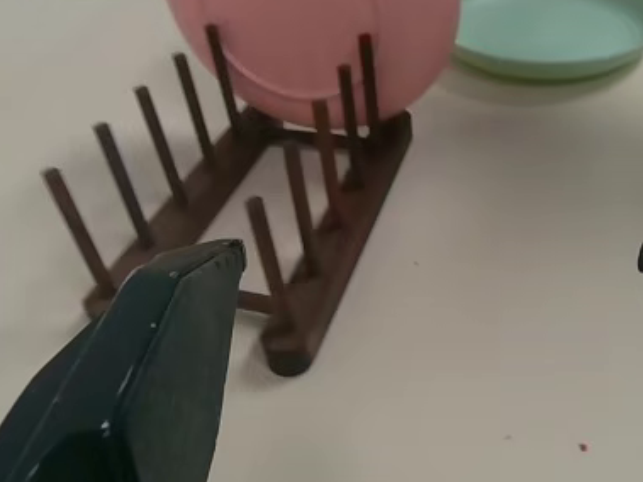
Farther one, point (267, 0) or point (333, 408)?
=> Point (267, 0)
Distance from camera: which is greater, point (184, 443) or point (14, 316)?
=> Point (14, 316)
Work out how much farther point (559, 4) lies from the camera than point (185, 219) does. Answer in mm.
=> 166 millimetres
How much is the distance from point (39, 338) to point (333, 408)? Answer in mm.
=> 147 millimetres
